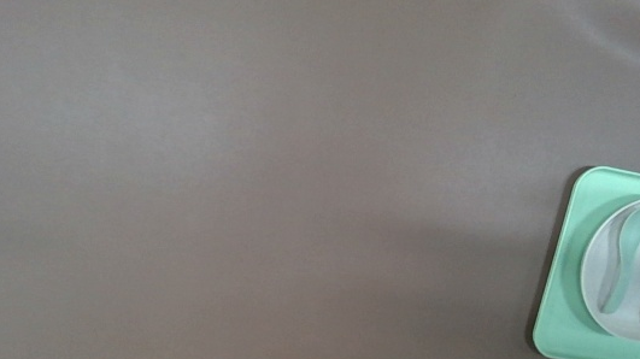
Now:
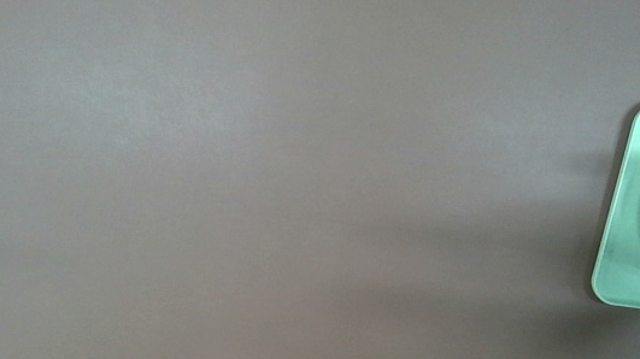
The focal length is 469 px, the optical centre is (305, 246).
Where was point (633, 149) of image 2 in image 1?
[574, 211]
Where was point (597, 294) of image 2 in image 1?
[537, 347]
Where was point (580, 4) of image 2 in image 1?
[527, 72]
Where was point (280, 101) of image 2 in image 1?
[237, 147]
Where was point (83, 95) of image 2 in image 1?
[43, 131]
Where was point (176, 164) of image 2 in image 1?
[132, 202]
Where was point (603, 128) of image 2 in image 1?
[546, 189]
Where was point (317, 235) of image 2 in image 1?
[268, 278]
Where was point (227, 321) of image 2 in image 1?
[176, 357]
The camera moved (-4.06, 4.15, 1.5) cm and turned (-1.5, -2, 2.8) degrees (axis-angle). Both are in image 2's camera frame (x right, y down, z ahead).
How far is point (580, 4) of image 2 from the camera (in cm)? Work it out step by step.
Same point in image 1: (527, 72)
Lens distortion: small
Without the rotation = (527, 72) rotated by (1.5, 2, -2.8) degrees = (540, 43)
Shift in x = 540 - 580 = -40 px
Pixels from centre = 540 - 305 = 235 px
Depth = (focal length × move right - pixels from centre × move ahead) / shift = (469 × (-4.06) - 235 × 1.5) / (-40) = (-1904.14 - 352.5) / (-40) = -2256.64 / (-40) = 56.4 cm
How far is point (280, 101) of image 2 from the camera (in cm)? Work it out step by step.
Same point in image 1: (237, 147)
Lens distortion: small
Without the rotation = (237, 147) rotated by (1.5, 2, -2.8) degrees = (248, 138)
Shift in y = 138 - 101 = 37 px
Pixels from centre = 138 - 246 = -108 px
Depth = (focal length × move down - pixels from centre × move ahead) / shift = (469 × 4.15 - (-108) × 1.5) / 37 = (1946.35 - (-162)) / 37 = 2108.35 / 37 = 57.0 cm
